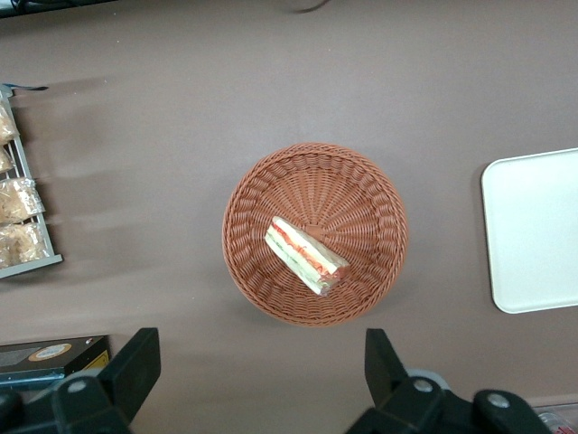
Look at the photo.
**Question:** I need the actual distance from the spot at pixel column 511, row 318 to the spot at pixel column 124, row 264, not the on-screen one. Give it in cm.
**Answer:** 68.9 cm

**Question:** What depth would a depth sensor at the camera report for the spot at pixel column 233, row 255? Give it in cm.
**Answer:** 57.2 cm.

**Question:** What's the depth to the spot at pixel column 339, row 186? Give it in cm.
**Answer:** Maybe 58.7 cm.

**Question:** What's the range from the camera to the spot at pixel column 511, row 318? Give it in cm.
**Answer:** 60.6 cm.

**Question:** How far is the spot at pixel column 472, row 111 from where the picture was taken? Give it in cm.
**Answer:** It's roughly 57.7 cm from the lens.

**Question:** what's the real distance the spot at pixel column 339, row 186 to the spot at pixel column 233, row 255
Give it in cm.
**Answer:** That's roughly 20.9 cm.

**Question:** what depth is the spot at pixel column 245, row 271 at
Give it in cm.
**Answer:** Around 58.2 cm.

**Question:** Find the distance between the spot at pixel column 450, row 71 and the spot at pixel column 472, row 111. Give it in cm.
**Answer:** Somewhere around 7.5 cm.

